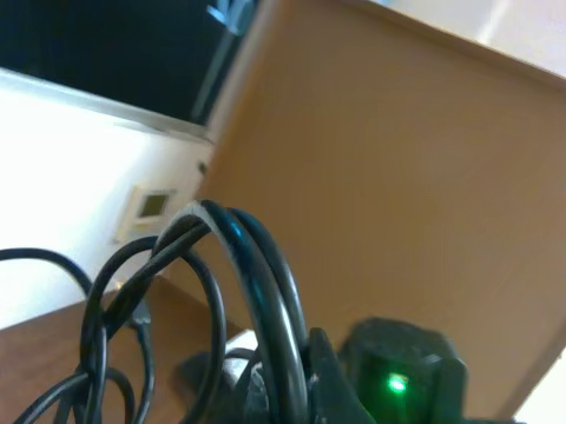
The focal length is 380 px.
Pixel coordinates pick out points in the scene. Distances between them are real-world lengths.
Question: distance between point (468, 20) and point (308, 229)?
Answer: I get 1755mm.

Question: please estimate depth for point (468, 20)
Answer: The camera is 1957mm from point (468, 20).

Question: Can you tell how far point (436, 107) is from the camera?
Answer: Around 776mm.

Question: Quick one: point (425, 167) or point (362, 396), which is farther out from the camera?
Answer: Point (425, 167) is further.

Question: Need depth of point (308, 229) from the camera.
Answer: Estimated at 895mm.

